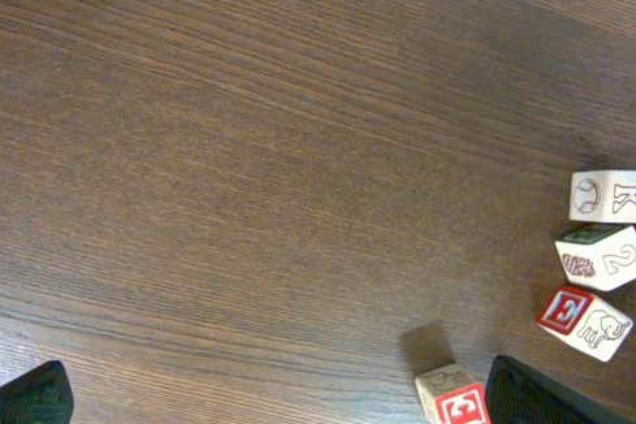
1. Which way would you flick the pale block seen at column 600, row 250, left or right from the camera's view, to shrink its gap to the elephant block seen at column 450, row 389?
Left.
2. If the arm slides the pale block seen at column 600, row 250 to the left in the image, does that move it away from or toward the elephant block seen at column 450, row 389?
Toward.
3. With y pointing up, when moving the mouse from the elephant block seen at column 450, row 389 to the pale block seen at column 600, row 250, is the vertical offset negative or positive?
Positive.
